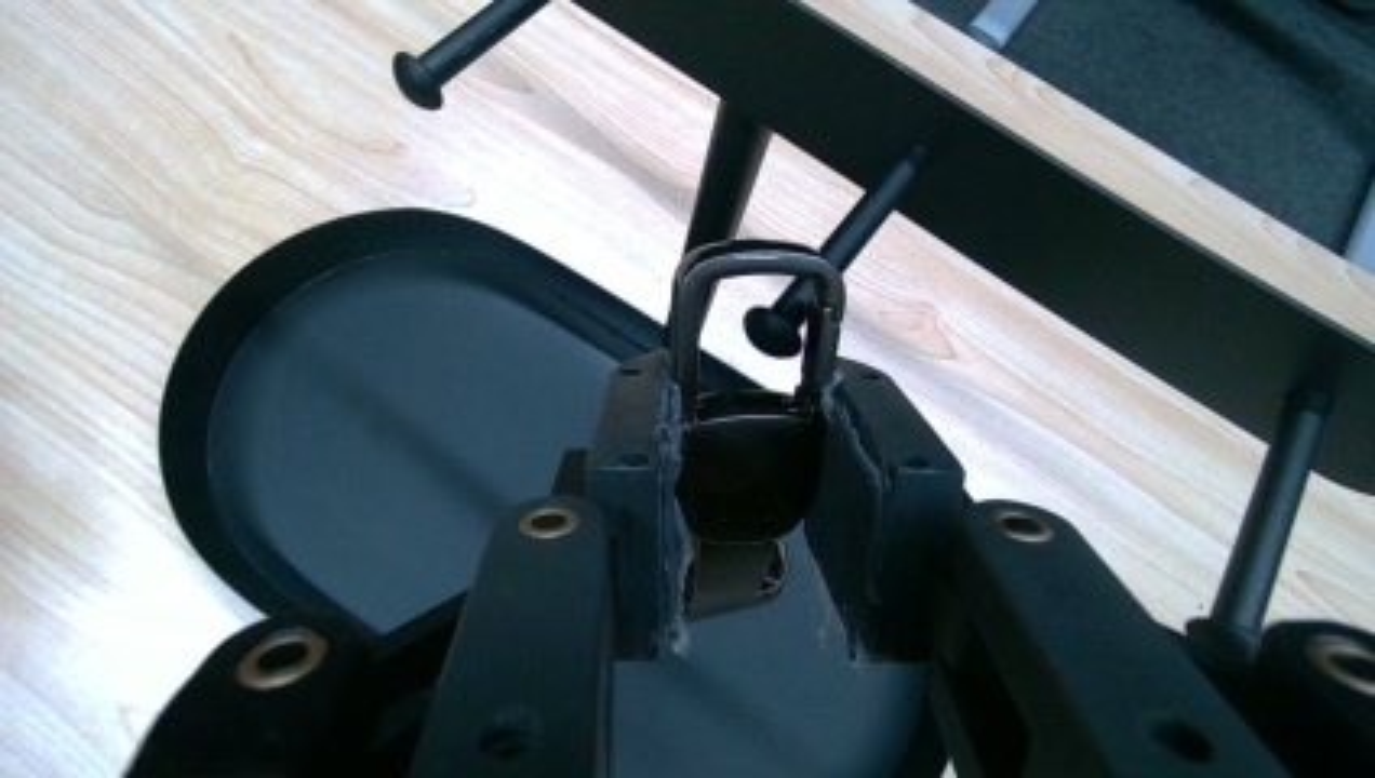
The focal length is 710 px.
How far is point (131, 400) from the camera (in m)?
0.262
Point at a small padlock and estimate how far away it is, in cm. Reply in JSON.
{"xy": [750, 429], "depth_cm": 9.4}
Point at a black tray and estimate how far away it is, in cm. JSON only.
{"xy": [397, 358], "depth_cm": 27.7}
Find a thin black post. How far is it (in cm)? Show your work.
Position in the image: (737, 147)
Opposite edges: (700, 175), (751, 188)
Size in the image = √((751 − 700)² + (188 − 175)²) = 53 px
True size ≈ 1.1 cm
Depth = focal length × true size ÷ size in the image = 710 × 1.1 ÷ 53 = 14.7 cm
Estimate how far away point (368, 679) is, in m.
0.062
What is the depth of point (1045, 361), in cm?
32.0
